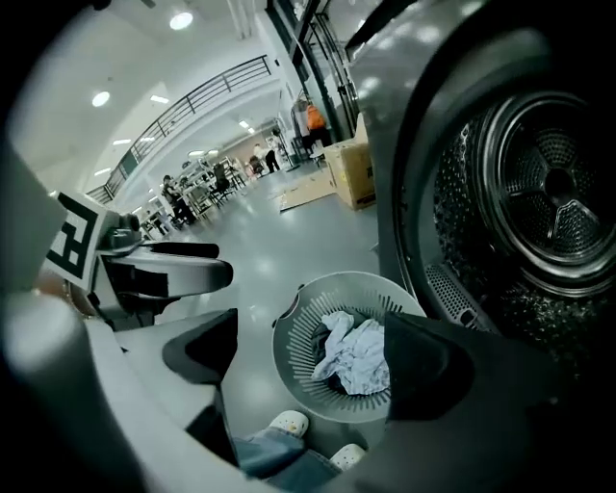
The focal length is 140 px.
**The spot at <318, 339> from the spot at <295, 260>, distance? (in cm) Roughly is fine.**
about 56 cm

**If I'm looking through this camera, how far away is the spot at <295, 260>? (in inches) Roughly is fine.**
about 37 in

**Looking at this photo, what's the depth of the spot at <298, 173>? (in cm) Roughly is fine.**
about 291 cm

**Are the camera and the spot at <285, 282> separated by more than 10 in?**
yes

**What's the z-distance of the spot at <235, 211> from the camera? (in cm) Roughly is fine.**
about 249 cm

